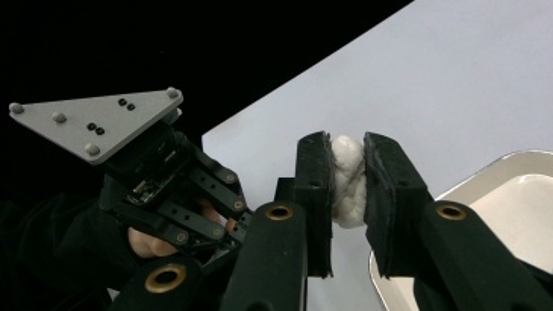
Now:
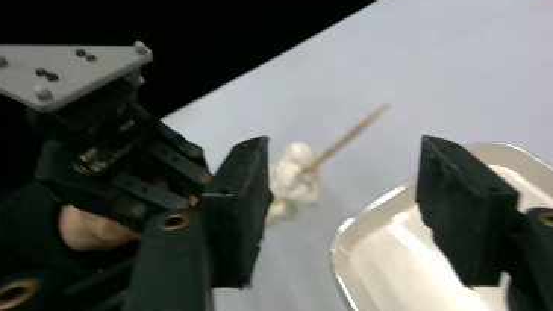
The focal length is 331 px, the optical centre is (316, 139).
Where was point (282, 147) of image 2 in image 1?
hidden
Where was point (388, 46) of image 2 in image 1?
[427, 48]
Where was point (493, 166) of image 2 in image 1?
[536, 174]
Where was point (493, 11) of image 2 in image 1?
[540, 4]
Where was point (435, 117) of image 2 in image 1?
[476, 123]
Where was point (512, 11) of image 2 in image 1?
out of view
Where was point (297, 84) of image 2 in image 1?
[336, 91]
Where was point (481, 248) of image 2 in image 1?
on the gripper
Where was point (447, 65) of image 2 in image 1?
[489, 67]
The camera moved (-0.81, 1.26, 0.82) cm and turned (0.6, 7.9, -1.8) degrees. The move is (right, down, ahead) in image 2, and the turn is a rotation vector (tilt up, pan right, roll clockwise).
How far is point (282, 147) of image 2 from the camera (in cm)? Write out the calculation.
Match in image 1: hidden, so can't triangulate
Depth by eye ≈ 34.5 cm
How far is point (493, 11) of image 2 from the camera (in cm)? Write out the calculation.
Match in image 1: (540, 4)
Lens distortion: small
Corrected for the turn = (540, 4) rotated by (-0.6, -7.9, 1.8) degrees = (482, 24)
Disparity in y = 24 - 11 = 13 px
Pixels from centre = 24 - 139 = -115 px
Depth = (focal length * move down - pixels from centre * move ahead) / disparity = (331 * 1.26 - (-115) * 0.82) / 13 = (417.06 - (-94.3)) / 13 = 511.36 / 13 = 39.3 cm
